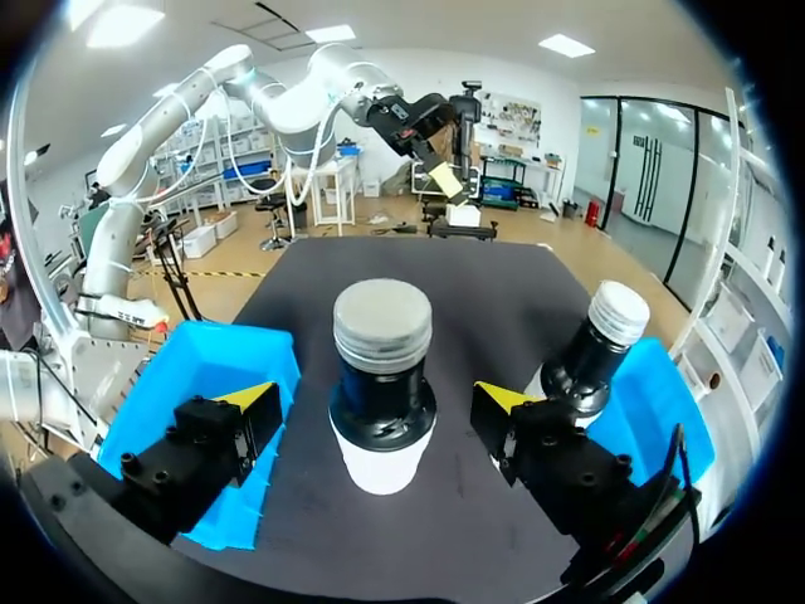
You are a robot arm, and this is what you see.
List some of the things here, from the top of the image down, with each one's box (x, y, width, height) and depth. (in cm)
1. white box: [233, 116, 21, 15], 322.0 cm
2. white box: [249, 132, 19, 18], 343.4 cm
3. white box: [233, 137, 19, 18], 345.0 cm
4. blue plastic bin: [223, 160, 49, 20], 348.9 cm
5. black stool: [252, 179, 39, 71], 224.2 cm
6. white storage bin: [362, 181, 19, 17], 373.7 cm
7. red fire extinguisher: [585, 200, 15, 26], 308.6 cm
8. white box: [447, 204, 33, 24], 233.5 cm
9. white box: [215, 211, 23, 29], 259.6 cm
10. white box: [182, 226, 34, 33], 219.0 cm

